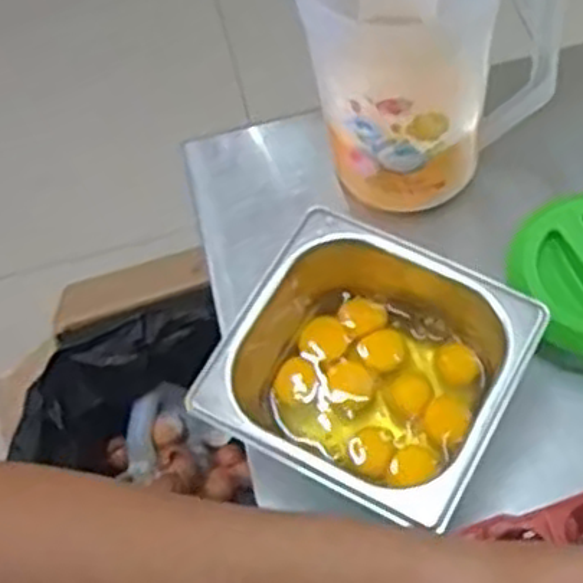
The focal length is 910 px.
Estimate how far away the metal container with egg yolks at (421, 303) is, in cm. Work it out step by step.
Edge pixels: (244, 307), (495, 431)
Real size: about 18.8 cm
Size in pixels = sqrt((495 - 244)^2 + (431 - 307)^2) = 280 px
Depth = focal length * real size / size in pixels = 910 * 18.8 / 280 = 61.1 cm
